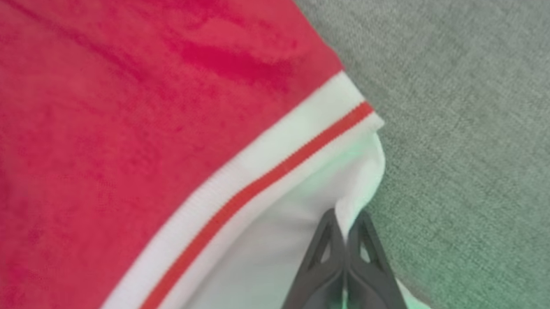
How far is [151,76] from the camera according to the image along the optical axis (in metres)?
0.112

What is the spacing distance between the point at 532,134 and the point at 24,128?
0.153m

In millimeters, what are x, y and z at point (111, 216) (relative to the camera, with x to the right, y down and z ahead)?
(-46, 18, 106)

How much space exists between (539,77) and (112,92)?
5.24 inches

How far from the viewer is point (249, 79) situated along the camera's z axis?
0.359 ft

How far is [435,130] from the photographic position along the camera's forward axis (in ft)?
0.325

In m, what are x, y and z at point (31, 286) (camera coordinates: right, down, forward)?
(-0.067, 0.037, 0.104)

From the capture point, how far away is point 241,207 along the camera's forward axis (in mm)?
99

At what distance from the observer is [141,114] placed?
0.364ft

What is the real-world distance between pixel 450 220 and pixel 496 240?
15mm

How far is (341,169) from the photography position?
0.097m

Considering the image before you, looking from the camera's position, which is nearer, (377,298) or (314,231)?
(377,298)

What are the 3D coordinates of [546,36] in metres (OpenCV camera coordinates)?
(0.091, -0.041, 0.103)

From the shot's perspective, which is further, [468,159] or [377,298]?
[468,159]

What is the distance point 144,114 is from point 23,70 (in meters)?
0.041

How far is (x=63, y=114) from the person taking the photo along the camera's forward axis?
11.5 centimetres

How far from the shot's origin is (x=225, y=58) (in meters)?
0.110

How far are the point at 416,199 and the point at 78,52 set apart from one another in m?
0.110

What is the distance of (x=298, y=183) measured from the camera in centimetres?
9.7

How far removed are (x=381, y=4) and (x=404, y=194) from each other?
63 millimetres
